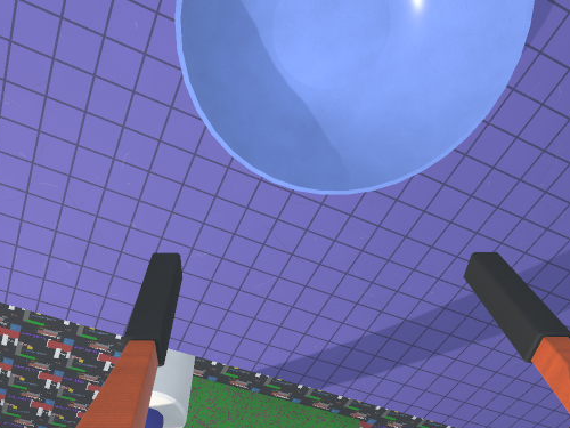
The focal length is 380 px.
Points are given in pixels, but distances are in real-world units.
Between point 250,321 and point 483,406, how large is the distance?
1.045 ft

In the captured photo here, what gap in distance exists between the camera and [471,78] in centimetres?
24.5

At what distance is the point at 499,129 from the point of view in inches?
12.35

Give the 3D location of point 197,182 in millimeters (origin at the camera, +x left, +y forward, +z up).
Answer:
(73, 312, 26)

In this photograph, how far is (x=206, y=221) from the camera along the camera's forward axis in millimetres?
332

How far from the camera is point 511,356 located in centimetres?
45.5

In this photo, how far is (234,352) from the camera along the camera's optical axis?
1.366 ft

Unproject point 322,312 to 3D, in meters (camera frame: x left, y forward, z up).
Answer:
(-0.036, 0.398, -0.098)

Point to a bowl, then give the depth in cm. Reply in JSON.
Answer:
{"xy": [350, 40], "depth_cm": 26.4}

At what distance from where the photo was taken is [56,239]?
0.326m

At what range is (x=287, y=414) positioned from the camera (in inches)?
54.79

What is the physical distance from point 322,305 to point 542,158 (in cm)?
23.0

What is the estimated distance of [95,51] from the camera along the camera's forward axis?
254 millimetres
